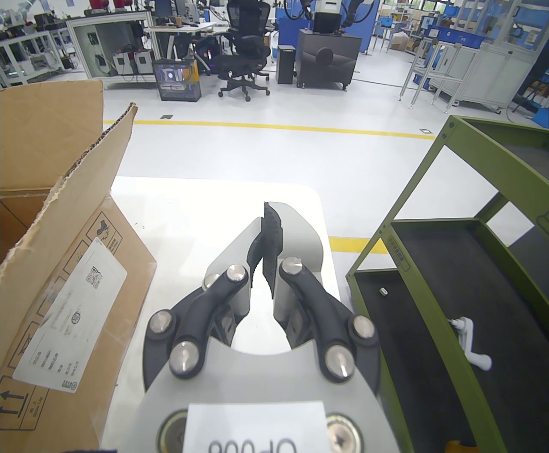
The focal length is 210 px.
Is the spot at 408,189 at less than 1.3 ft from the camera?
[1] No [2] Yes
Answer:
[1] No
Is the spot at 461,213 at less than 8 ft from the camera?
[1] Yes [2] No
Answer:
[1] Yes
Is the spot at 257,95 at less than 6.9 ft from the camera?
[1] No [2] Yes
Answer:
[1] No
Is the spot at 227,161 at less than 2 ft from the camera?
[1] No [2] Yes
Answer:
[1] No
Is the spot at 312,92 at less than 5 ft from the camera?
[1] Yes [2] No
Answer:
[2] No
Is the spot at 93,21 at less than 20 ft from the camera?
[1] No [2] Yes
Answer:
[2] Yes
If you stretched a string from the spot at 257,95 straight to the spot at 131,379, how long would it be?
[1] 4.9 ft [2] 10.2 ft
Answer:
[2] 10.2 ft
